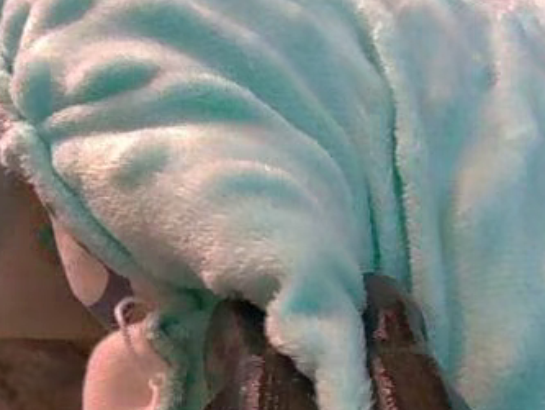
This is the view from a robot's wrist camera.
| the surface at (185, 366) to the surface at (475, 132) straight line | 7.2 cm |
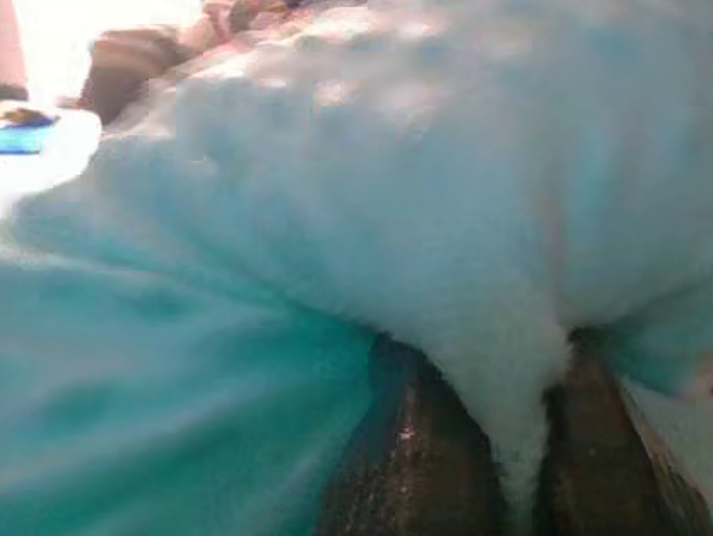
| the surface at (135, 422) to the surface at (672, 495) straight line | 6.5 cm |
